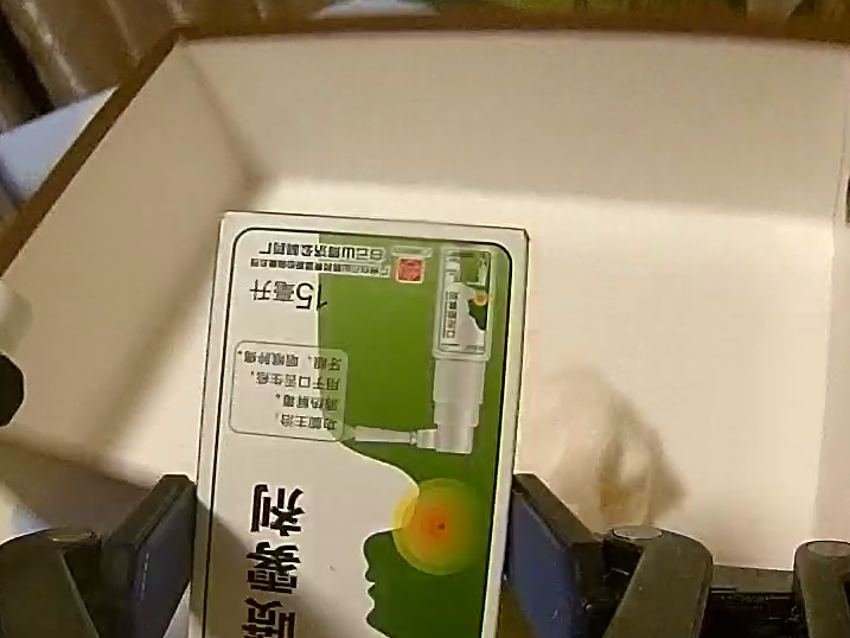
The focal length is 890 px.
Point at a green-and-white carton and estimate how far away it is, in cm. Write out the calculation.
Location: (360, 346)
Edge pixels: (199, 471), (509, 491)
Apparent size = sqrt((509 - 199)^2 + (491 - 471)^2) = 311 px
Actual size: about 4.8 cm
Depth = focal length * actual size / apparent size = 890 * 4.8 / 311 = 13.7 cm
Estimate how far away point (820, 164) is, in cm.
36.6
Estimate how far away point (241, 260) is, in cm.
14.1
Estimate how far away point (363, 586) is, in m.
0.132
